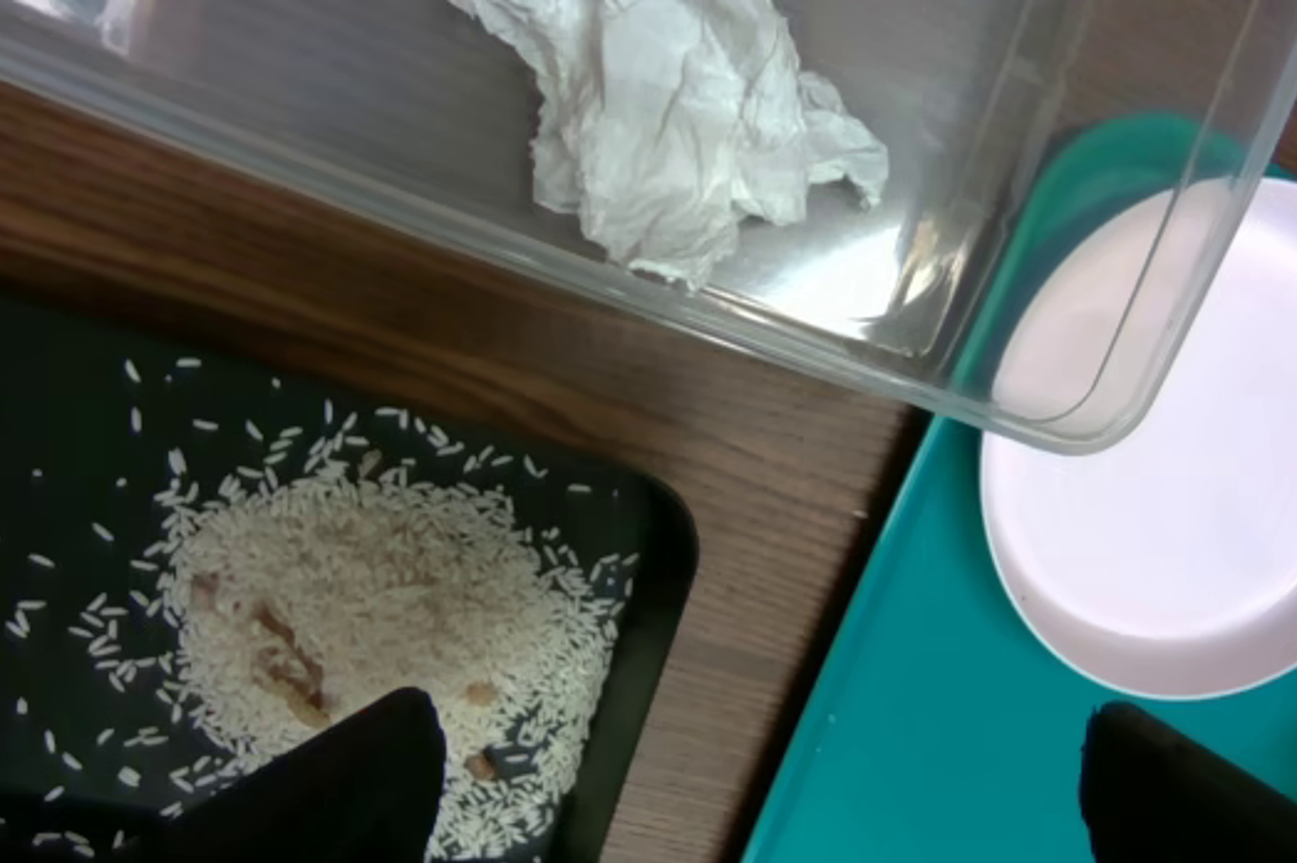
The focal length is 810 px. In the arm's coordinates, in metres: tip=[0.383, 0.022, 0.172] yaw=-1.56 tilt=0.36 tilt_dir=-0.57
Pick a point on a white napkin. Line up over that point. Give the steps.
White napkin: pixel (690, 137)
Going straight down, the gripper lands at: (653, 466)
Offset right in the picture ≈ 0.008 m
Offset up in the picture ≈ 0.095 m
Picture right, in the arm's axes = (cos(yaw), sin(yaw)) = (cos(-1.56), sin(-1.56)) = (0.011, -1.000)
Picture up, in the arm's axes = (-sin(yaw), cos(yaw)) = (1.000, 0.011)
Move = offset right · picture right + offset up · picture up = 0.008 · (0.011, -1.000) + 0.095 · (1.000, 0.011) = (0.095, -0.007) m
Target = tip + move = (0.383, 0.022) + (0.095, -0.007) = (0.478, 0.015) m
Distance to move = √(0.095² + (-0.007)²) = 0.095 m
Lined up before moving (within 0.02 m)? 0.095 ≥ 0.02, so no
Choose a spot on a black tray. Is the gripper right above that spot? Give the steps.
Black tray: pixel (50, 430)
Going straight down, the gripper lands at: (653, 466)
Offset right in the picture ≈ -0.170 m
Offset up in the picture ≈ 0.016 m
Picture right, in the arm's axes = (cos(yaw), sin(yaw)) = (cos(-1.56), sin(-1.56)) = (0.011, -1.000)
Picture up, in the arm's axes = (-sin(yaw), cos(yaw)) = (1.000, 0.011)
Move = offset right · picture right + offset up · picture up = -0.170 · (0.011, -1.000) + 0.016 · (1.000, 0.011) = (0.014, 0.170) m
Target = tip + move = (0.383, 0.022) + (0.014, 0.170) = (0.397, 0.192) m
Distance to move = √(0.014² + 0.170²) = 0.171 m
Lined up (within 0.02 m)? 0.171 ≥ 0.02, so no
